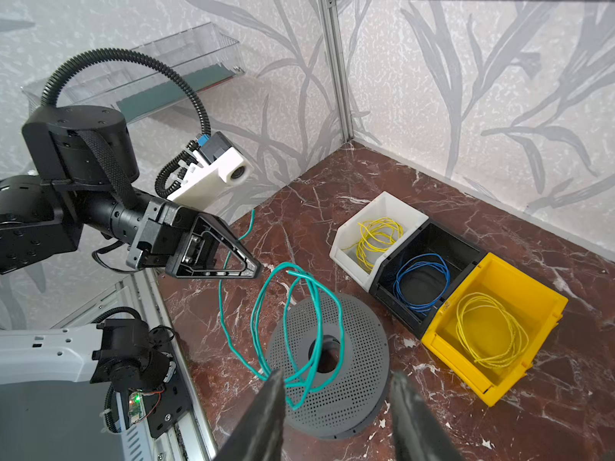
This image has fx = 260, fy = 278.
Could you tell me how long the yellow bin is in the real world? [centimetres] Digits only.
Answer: 18.4
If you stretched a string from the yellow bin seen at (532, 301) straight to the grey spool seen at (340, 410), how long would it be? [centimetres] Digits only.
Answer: 34.1
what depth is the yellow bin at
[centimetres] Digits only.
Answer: 41.8
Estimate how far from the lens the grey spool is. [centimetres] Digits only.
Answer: 36.0
